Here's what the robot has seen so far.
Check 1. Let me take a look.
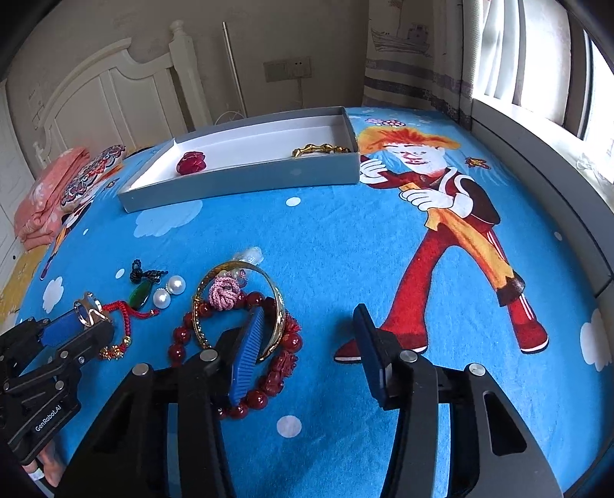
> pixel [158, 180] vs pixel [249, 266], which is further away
Pixel [158, 180].
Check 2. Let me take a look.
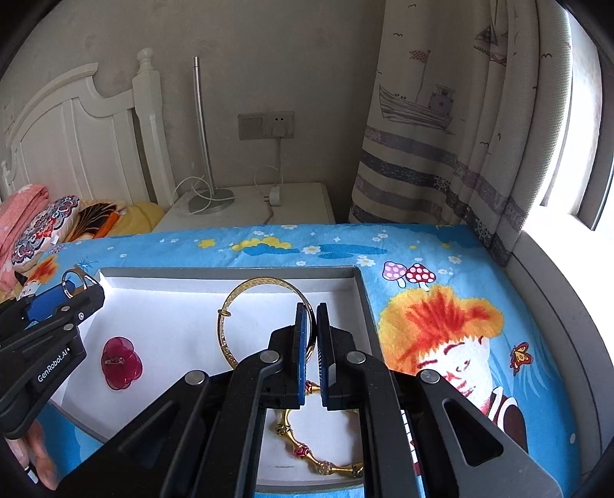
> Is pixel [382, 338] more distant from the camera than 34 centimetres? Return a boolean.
False
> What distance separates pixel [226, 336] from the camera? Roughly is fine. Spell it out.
Eighteen centimetres.
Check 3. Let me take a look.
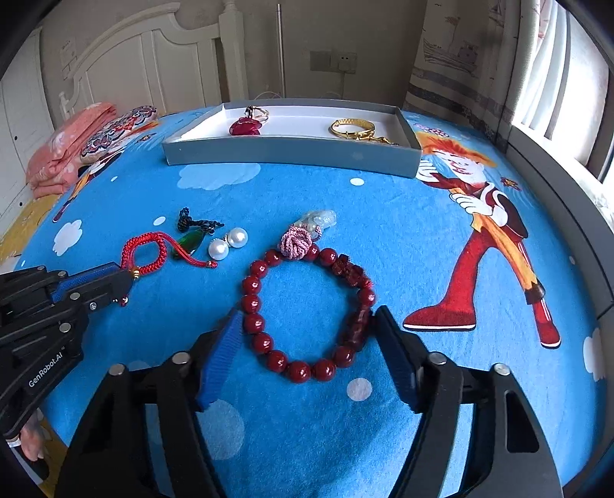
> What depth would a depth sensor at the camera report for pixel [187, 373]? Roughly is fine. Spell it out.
Seven centimetres.
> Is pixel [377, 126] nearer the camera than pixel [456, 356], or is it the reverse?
Pixel [456, 356].
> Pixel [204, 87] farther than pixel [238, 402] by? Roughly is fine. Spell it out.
Sixty-six centimetres.
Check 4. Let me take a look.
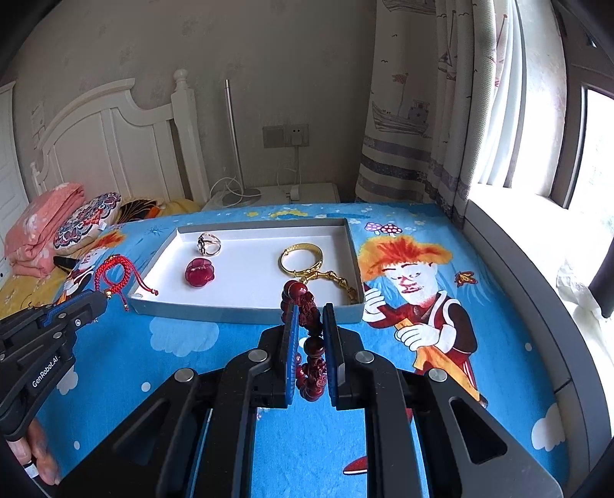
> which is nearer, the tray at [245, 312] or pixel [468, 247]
The tray at [245, 312].
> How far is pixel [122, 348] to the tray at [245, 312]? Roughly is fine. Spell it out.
Eighteen centimetres.
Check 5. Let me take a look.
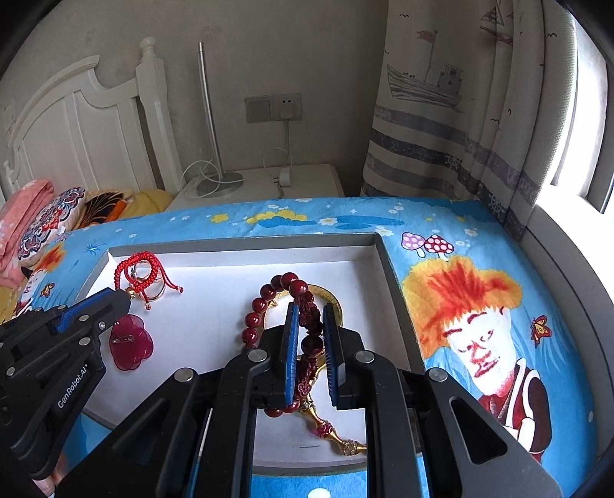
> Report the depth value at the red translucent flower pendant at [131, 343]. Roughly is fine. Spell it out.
Thirteen centimetres.
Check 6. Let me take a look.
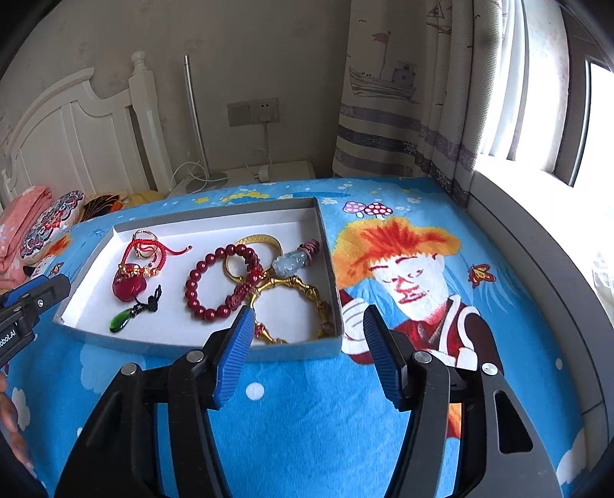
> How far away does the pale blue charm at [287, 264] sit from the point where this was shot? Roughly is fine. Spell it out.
Twenty centimetres.
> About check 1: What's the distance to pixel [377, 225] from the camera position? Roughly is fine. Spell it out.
Seventeen centimetres.
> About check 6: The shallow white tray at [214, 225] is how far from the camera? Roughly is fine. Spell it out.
Twenty-seven centimetres.
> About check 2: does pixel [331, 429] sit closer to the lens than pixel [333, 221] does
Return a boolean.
True
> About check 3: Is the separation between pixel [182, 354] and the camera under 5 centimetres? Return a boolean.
False
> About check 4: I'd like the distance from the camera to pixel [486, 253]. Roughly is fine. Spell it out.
Thirty centimetres.
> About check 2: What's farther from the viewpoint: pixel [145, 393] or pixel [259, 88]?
Pixel [259, 88].
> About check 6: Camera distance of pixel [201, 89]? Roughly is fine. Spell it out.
Sixty centimetres.
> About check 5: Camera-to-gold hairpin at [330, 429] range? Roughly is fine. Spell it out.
Ten centimetres.
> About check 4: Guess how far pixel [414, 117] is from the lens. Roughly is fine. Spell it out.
Forty-eight centimetres.
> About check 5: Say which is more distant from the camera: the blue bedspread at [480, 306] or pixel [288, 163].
Pixel [288, 163].
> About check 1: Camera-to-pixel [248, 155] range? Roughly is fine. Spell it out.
Twenty-eight centimetres.
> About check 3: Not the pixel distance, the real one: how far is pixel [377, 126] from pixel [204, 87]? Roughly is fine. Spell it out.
Eighty-nine centimetres.
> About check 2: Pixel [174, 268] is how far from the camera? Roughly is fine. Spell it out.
Twenty centimetres.
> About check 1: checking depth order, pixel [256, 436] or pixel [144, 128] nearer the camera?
Pixel [256, 436].
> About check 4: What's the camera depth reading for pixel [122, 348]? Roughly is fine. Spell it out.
Twenty-one centimetres.
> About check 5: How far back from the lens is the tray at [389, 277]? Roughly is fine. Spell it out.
Seventeen centimetres.
